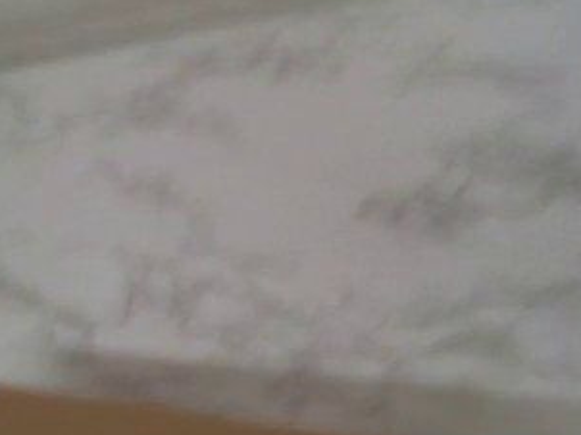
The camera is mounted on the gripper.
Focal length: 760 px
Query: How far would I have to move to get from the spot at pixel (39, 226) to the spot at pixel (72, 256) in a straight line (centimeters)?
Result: ~4.6 centimeters
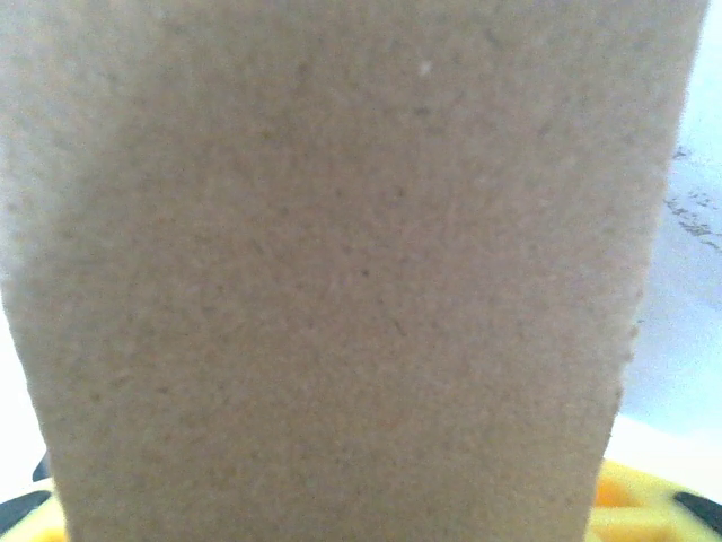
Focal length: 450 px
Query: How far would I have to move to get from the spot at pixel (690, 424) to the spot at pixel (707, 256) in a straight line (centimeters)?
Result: ~4.8 centimeters
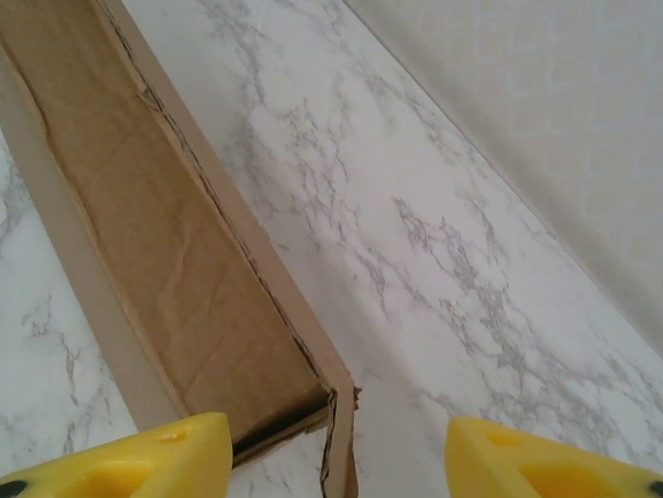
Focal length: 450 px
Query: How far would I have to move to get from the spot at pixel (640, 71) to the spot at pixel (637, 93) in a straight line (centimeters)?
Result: ~1.9 centimeters
